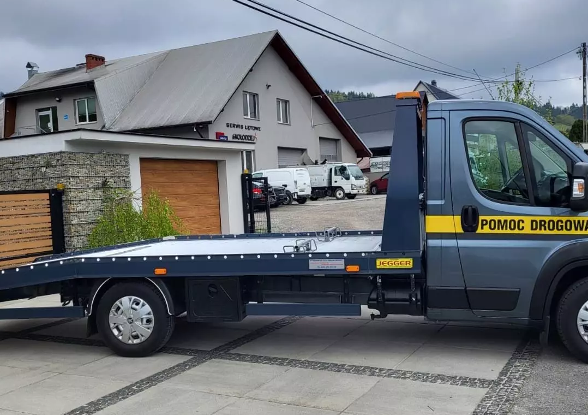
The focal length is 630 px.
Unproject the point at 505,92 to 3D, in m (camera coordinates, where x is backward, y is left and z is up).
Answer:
(-24.93, -8.38, 4.56)

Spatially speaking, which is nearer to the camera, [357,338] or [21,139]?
[357,338]

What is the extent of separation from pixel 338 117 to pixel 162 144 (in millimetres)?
24810

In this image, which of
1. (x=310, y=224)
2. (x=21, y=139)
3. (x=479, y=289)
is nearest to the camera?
(x=479, y=289)

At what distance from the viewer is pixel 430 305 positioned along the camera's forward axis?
6186 millimetres

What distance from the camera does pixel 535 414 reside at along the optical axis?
4.82 meters

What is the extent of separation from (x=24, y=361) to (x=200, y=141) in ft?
33.1

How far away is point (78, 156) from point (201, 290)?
757 cm

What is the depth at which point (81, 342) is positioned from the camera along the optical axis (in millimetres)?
7822

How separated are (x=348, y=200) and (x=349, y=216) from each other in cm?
992

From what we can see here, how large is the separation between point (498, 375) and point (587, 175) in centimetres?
198

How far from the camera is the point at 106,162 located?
45.6 ft

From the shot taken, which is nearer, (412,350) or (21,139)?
(412,350)

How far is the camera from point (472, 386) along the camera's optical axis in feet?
18.2

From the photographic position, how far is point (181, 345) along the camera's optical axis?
7.44 m

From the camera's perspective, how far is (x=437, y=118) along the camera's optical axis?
20.3 ft

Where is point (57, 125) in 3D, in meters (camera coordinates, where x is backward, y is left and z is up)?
(-33.75, 12.57, 4.33)

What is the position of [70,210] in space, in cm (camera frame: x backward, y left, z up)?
(-1296, 454, -6)

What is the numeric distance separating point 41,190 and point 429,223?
9.03 meters

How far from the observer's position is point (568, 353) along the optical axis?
627 centimetres

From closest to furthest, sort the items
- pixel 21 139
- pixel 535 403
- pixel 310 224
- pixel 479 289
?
pixel 535 403 < pixel 479 289 < pixel 21 139 < pixel 310 224

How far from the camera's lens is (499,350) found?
6602 mm
